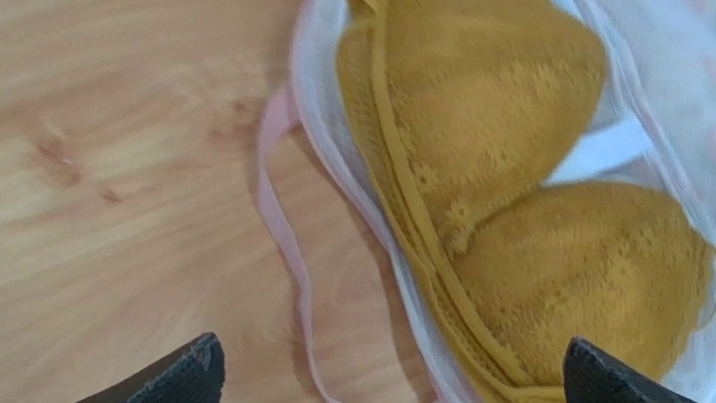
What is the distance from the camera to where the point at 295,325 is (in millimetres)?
324

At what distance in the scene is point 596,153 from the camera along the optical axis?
349mm

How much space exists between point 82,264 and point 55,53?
10.7 cm

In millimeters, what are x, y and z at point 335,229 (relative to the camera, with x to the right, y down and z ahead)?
(-11, 15, 338)

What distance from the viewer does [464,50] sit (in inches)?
12.28

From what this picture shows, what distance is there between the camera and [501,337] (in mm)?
301

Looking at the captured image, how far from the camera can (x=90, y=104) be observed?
1.095 feet

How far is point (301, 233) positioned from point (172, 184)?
0.225 feet

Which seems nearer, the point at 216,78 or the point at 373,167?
the point at 373,167

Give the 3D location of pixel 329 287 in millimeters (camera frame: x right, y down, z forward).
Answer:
(-14, 45, 330)

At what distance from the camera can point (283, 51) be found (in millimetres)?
355

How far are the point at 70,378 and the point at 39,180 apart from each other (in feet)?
0.316

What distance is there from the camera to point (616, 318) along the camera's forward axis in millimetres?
287

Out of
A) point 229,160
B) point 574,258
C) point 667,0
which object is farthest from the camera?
point 667,0

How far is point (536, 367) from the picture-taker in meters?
0.299

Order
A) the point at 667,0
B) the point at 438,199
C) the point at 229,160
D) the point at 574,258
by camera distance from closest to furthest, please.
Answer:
the point at 574,258, the point at 438,199, the point at 229,160, the point at 667,0

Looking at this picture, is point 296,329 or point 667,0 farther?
point 667,0

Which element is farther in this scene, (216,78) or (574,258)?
(216,78)

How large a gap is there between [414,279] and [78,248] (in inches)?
6.43

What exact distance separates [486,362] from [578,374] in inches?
7.15

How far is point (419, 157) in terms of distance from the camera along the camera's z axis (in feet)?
1.016

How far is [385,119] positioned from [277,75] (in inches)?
2.84

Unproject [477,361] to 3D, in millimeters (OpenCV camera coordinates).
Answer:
(57, 77, 301)
